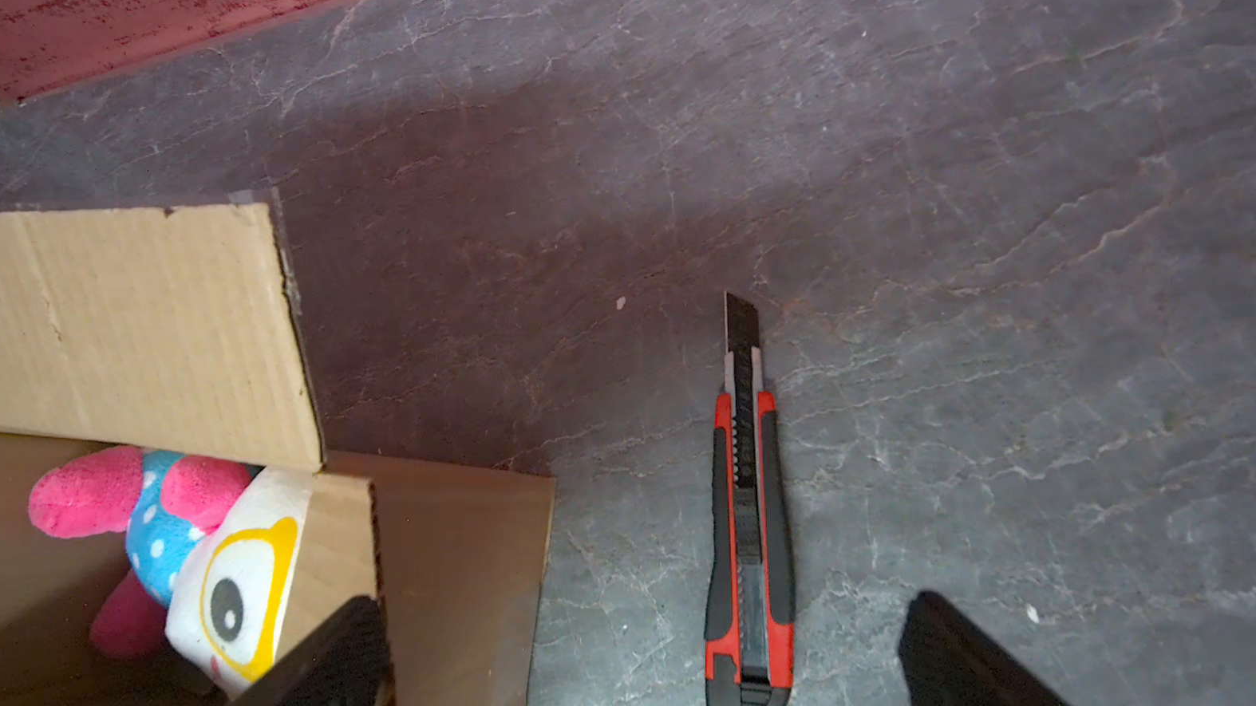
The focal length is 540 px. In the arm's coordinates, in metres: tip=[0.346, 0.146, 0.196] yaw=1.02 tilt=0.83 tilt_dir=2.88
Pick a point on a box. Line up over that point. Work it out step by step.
Box: at (77, 330)
Going straight down, the gripper lands at: (736, 557)
Gap right in the picture ≈ -0.177 m
Gap up in the picture ≈ 0.068 m
Picture right, in the arm's axes = (cos(yaw), sin(yaw)) = (cos(1.02), sin(1.02)) = (0.523, 0.852)
Picture up, in the arm's axes = (-sin(yaw), cos(yaw)) = (-0.852, 0.523)
Move = gap right · picture right + gap up · picture up = -0.177 · (0.523, 0.852) + 0.068 · (-0.852, 0.523) = (-0.151, -0.115) m
Goal = tip + move = (0.346, 0.146) + (-0.151, -0.115) = (0.195, 0.031) m
Distance to move = √((-0.151)² + (-0.115)²) = 0.190 m
Lined up to begin with (within 0.02 m)? 0.190 ≥ 0.02, so no
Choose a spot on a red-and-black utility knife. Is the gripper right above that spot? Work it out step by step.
Red-and-black utility knife: at (748, 626)
Going straight down, the gripper lands at: (736, 557)
Gap right in the picture ≈ 0.003 m
Gap up in the picture ≈ -0.026 m
Picture right, in the arm's axes = (cos(yaw), sin(yaw)) = (cos(1.02), sin(1.02)) = (0.523, 0.852)
Picture up, in the arm's axes = (-sin(yaw), cos(yaw)) = (-0.852, 0.523)
Move = gap right · picture right + gap up · picture up = 0.003 · (0.523, 0.852) + (-0.026) · (-0.852, 0.523) = (0.024, -0.011) m
Goal = tip + move = (0.346, 0.146) + (0.024, -0.011) = (0.370, 0.135) m
Distance to move = √(0.024² + (-0.011)²) = 0.026 m
Lined up (within 0.02 m)? 0.026 ≥ 0.02, so no
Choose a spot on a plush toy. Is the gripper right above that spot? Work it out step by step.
Plush toy: at (210, 520)
Going straight down, the gripper lands at: (736, 557)
Gap right in the picture ≈ -0.216 m
Gap up in the picture ≈ 0.016 m
Picture right, in the arm's axes = (cos(yaw), sin(yaw)) = (cos(1.02), sin(1.02)) = (0.523, 0.852)
Picture up, in the arm's axes = (-sin(yaw), cos(yaw)) = (-0.852, 0.523)
Move = gap right · picture right + gap up · picture up = -0.216 · (0.523, 0.852) + 0.016 · (-0.852, 0.523) = (-0.127, -0.176) m
Goal = tip + move = (0.346, 0.146) + (-0.127, -0.176) = (0.219, -0.030) m
Distance to move = √((-0.127)² + (-0.176)²) = 0.217 m
Lined up (within 0.02 m)? 0.217 ≥ 0.02, so no
